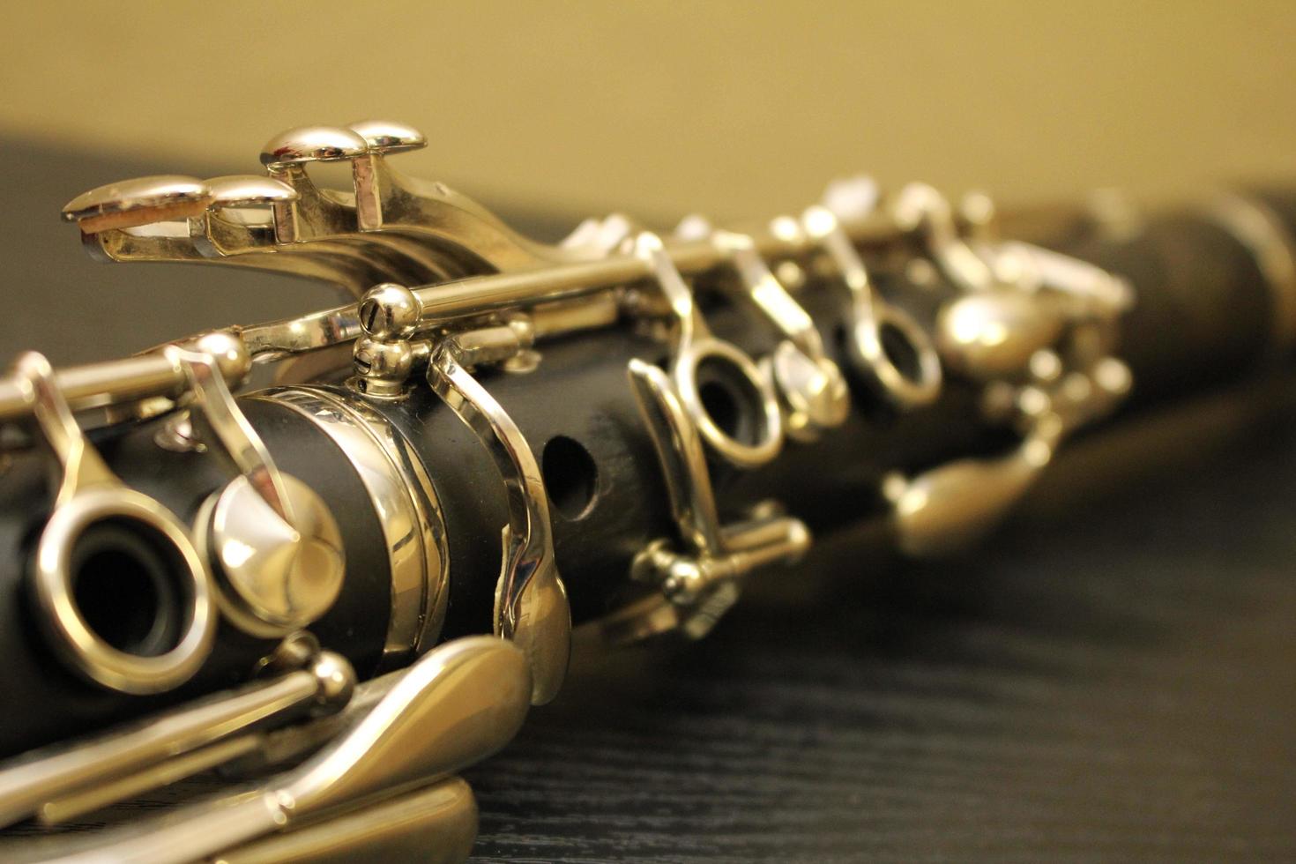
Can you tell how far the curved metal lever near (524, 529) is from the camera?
Roughly 6.2 inches
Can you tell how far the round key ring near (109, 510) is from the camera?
Roughly 5.2 inches
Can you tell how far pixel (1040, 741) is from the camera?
Roughly 8.0 inches
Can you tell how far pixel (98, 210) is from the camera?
Roughly 5.7 inches
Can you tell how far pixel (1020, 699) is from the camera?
Roughly 8.4 inches
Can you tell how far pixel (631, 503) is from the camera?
Roughly 6.7 inches
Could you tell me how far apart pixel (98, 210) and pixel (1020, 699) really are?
Roughly 4.7 inches
